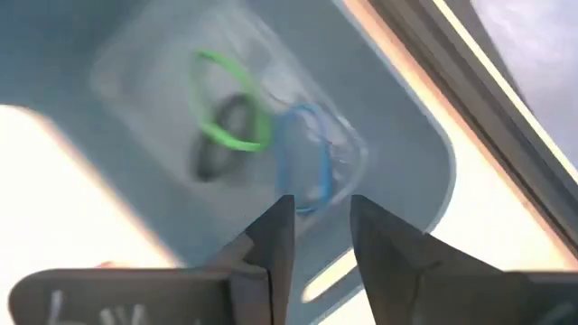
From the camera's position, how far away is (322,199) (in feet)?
0.646

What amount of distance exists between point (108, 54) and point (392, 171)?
191 millimetres

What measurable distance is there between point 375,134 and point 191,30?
0.135m

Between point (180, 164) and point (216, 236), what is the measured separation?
2.16 inches

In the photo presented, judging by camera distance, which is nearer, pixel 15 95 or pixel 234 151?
pixel 15 95

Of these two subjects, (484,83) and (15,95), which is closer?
(15,95)

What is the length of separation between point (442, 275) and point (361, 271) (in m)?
0.040

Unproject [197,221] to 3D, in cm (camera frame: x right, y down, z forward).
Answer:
(-6.3, 4.1, 20.1)

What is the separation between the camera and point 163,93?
19.3 centimetres

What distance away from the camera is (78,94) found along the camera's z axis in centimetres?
17.3

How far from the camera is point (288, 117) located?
7.61 inches

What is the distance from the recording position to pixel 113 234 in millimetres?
207

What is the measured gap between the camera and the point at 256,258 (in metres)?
0.060

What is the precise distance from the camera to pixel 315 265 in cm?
15.5

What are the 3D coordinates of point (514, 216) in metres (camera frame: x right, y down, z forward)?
(0.157, 0.038, 0.201)

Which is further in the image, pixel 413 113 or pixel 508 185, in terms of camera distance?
pixel 508 185

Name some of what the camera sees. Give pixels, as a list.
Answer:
- green rubber band (226, 99)

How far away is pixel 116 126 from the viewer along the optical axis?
18.7 cm
